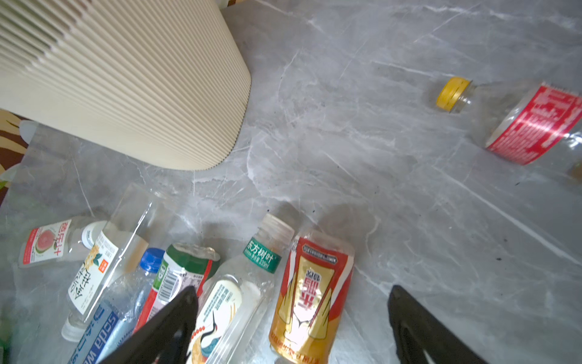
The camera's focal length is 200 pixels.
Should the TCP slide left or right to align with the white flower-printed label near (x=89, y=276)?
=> left
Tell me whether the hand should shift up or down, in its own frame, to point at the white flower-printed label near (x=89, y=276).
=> down
